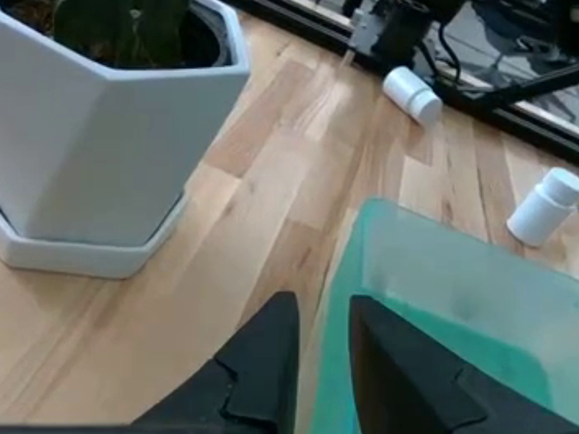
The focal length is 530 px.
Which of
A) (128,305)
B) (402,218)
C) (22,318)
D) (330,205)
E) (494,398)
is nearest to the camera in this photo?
(494,398)

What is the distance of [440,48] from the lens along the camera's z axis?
80.5cm

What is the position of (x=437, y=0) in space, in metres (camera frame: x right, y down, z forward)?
(0.186, -0.272, 0.677)

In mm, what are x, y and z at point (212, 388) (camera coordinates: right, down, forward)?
(-10, 22, 66)

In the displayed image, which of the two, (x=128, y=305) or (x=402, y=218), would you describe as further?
(x=402, y=218)

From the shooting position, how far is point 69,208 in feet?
0.874

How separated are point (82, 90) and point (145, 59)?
47 mm

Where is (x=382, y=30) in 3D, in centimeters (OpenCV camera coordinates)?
(12.6, -25.3, 72.7)

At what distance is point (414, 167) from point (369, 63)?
9.29 inches

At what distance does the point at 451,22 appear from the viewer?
71.4 centimetres

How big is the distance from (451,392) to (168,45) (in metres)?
0.234

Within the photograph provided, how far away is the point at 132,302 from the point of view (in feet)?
0.982

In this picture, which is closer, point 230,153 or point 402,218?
point 402,218

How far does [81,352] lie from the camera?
10.40 inches

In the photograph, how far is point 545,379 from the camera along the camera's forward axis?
37.8 cm

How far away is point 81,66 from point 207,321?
6.34 inches

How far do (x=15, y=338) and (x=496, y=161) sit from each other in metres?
0.576

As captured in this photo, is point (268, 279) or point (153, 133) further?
point (268, 279)

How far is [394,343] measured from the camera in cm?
8.1

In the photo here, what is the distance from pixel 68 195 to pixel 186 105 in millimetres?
75

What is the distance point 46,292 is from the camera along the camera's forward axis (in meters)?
0.284

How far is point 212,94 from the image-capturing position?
24.7 cm

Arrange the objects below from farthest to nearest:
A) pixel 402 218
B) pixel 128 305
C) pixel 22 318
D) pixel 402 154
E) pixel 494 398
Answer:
pixel 402 154 > pixel 402 218 > pixel 128 305 > pixel 22 318 > pixel 494 398
